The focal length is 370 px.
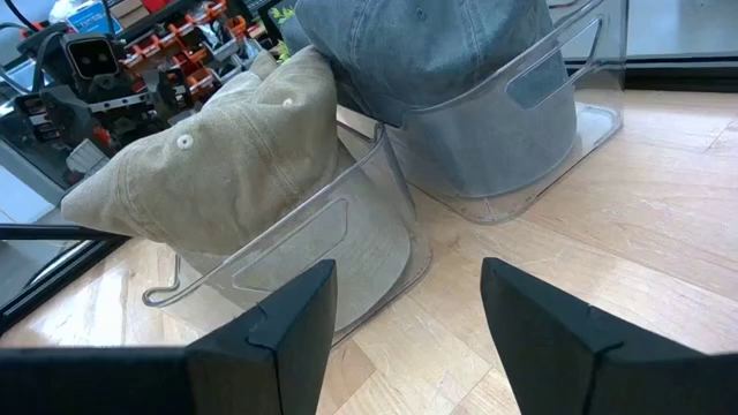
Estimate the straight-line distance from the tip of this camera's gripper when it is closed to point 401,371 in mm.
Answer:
135

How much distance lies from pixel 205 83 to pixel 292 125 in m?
2.190

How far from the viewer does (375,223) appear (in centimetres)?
25.7

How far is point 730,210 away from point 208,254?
30.5 cm

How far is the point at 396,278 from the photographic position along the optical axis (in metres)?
0.268

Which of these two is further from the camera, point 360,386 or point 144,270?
point 144,270

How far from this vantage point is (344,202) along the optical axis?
240 millimetres

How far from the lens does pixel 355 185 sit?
24.2cm

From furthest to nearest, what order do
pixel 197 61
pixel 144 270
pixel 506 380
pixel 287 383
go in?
pixel 197 61 → pixel 144 270 → pixel 506 380 → pixel 287 383

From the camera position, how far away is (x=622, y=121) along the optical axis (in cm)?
28.2

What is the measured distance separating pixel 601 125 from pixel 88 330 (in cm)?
60.5

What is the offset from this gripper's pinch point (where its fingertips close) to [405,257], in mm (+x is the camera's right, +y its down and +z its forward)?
(16, 18, 169)

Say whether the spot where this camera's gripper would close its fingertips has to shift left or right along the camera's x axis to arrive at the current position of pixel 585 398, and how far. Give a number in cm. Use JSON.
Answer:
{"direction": "right", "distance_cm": 2.5}

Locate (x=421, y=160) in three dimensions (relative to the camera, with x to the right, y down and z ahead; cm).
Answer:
(4.1, -3.9, 30.0)

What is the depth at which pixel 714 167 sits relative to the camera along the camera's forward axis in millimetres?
218

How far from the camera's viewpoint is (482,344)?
0.683ft

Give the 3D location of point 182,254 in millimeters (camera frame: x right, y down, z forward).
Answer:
(-123, 29, 241)

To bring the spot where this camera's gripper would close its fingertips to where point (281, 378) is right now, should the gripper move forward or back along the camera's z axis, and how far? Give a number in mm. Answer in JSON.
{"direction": "back", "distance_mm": 48}

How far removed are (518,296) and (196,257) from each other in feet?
0.718

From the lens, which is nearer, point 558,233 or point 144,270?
point 558,233

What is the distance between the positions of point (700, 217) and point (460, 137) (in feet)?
0.459

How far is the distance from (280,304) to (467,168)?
0.699 ft

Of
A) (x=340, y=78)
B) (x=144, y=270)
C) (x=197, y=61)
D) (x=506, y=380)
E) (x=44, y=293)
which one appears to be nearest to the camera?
(x=506, y=380)

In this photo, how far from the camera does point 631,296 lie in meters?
0.188

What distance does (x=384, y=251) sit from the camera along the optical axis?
0.263 meters

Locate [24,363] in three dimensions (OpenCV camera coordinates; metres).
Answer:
(-0.033, 0.015, 0.034)
